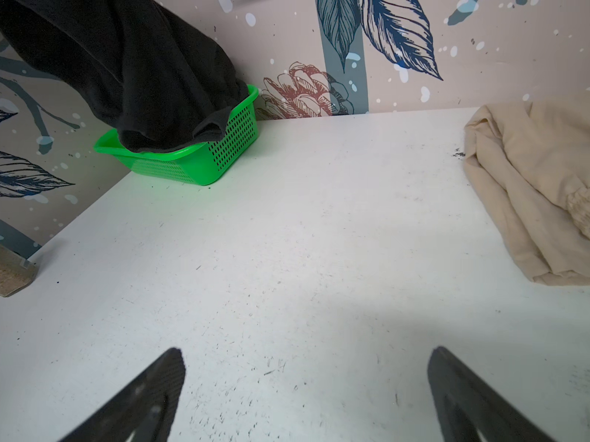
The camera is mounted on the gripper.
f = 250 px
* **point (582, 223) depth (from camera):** 22.9 cm
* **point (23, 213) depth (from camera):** 58.3 cm
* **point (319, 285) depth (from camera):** 30.0 cm
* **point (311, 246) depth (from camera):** 34.2 cm
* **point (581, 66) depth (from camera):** 35.8 cm
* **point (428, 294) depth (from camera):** 25.5 cm
